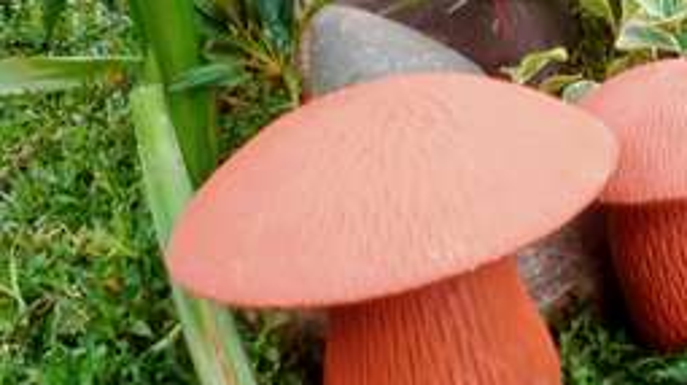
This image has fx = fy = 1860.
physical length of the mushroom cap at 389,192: 0.3 metres
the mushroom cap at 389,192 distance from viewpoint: 1.1 metres
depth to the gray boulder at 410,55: 1.5 metres
